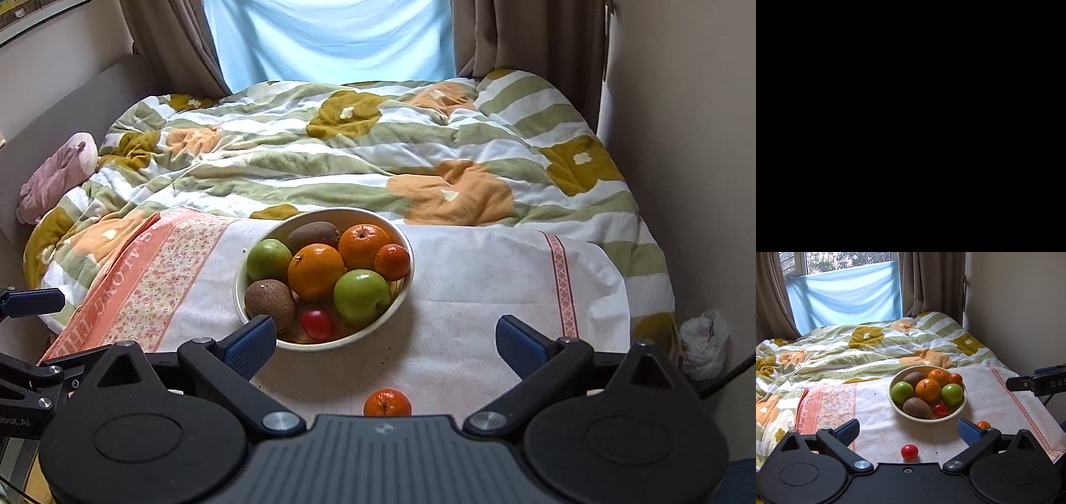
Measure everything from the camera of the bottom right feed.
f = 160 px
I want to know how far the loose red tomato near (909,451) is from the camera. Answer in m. 0.263 m
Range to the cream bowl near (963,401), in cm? 34.2 cm
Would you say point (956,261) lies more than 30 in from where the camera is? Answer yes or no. yes
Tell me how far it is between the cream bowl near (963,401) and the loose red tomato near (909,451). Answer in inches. 6.6 in
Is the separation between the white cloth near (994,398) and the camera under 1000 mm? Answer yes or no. yes
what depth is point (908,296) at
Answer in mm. 1220 mm
